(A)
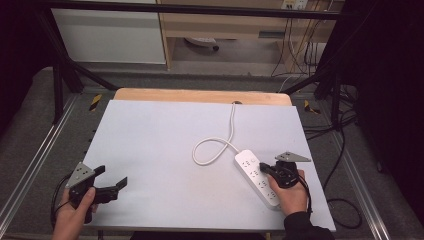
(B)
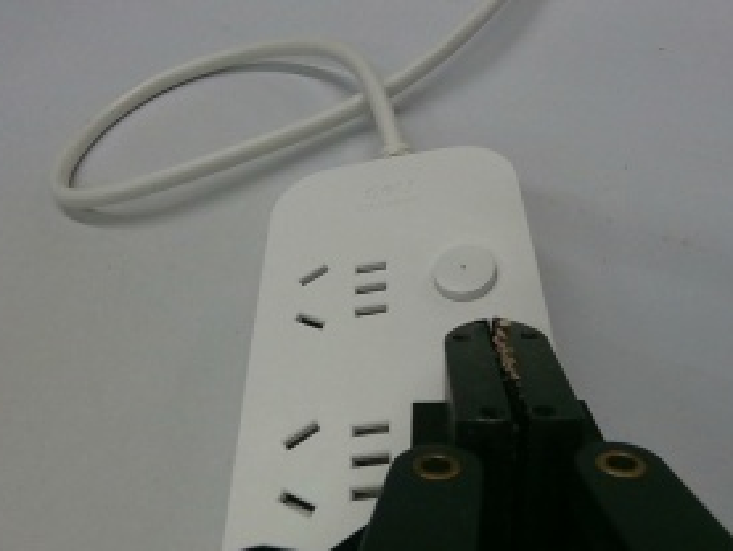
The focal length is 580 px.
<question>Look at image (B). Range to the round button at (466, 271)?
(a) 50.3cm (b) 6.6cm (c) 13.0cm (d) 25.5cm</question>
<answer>(c) 13.0cm</answer>
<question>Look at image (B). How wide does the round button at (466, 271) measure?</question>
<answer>1.4cm</answer>
